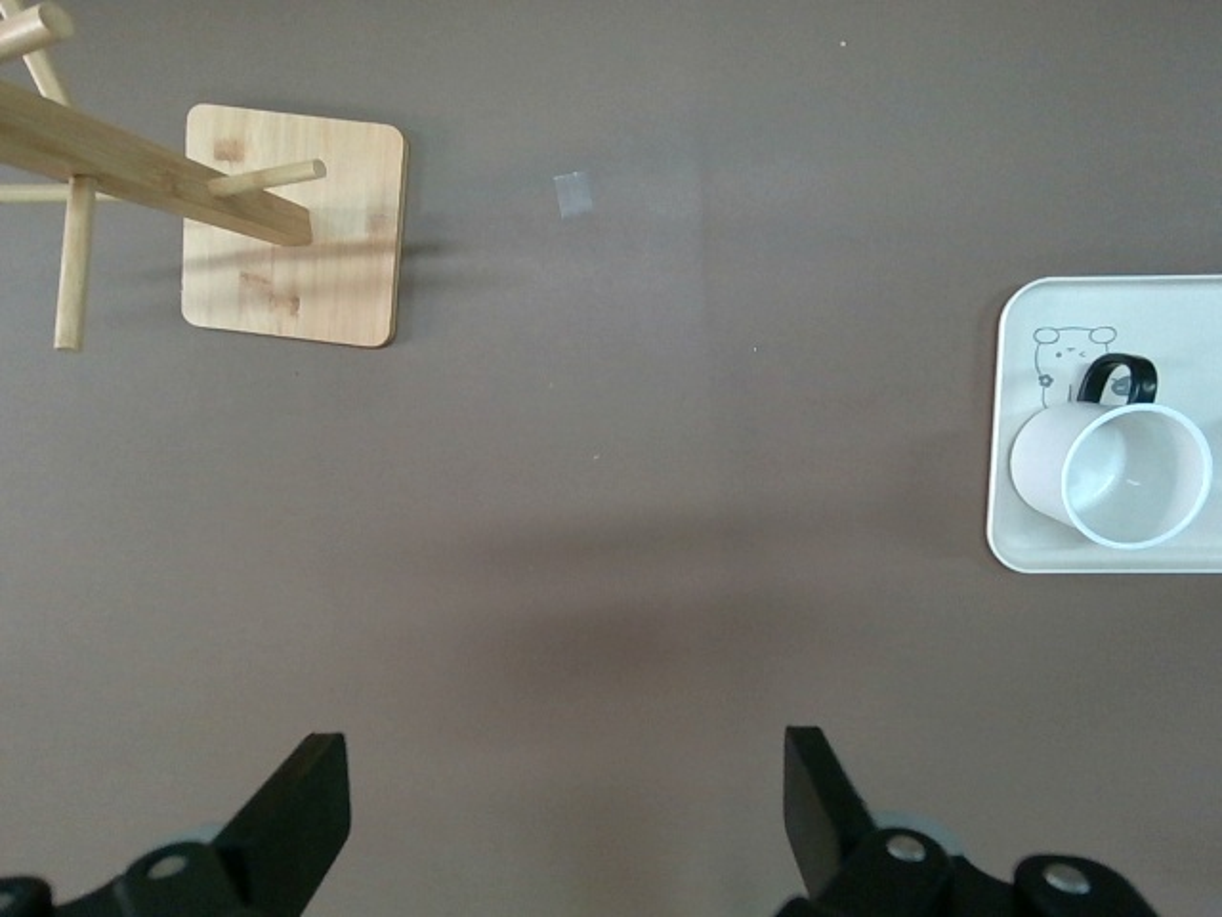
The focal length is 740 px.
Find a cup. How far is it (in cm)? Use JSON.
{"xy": [1121, 472], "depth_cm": 55.2}
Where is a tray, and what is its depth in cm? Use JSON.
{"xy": [1165, 319], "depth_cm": 53.4}
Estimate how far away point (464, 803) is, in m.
0.613
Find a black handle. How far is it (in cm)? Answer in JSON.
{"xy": [1142, 377], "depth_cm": 47.9}
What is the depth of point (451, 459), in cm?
57.1
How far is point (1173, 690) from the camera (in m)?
0.574
